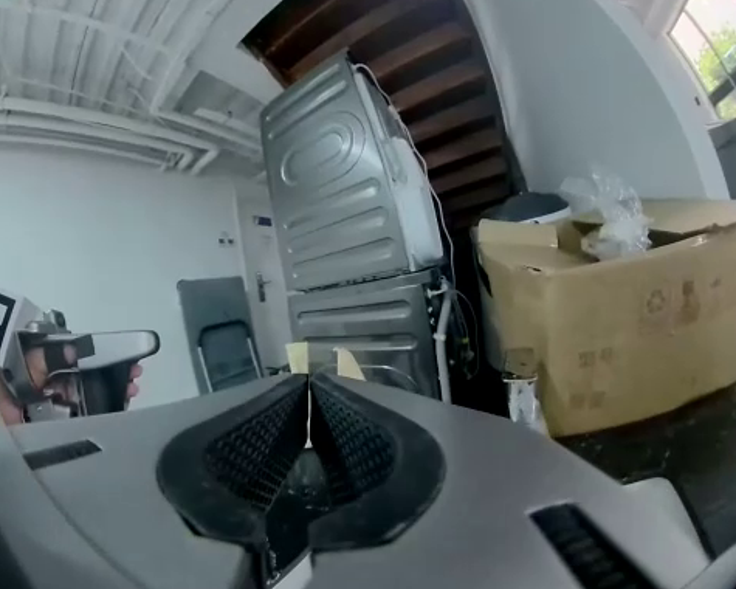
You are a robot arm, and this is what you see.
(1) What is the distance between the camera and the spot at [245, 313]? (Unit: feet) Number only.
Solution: 6.3
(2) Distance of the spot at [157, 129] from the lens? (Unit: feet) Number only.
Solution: 3.3
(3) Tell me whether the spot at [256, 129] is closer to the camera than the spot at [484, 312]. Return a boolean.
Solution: False
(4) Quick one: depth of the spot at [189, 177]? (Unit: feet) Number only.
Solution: 5.3
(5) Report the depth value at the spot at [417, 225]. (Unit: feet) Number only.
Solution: 2.1
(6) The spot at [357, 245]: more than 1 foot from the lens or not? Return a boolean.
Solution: True
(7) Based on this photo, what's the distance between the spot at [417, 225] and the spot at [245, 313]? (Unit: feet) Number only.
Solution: 6.0
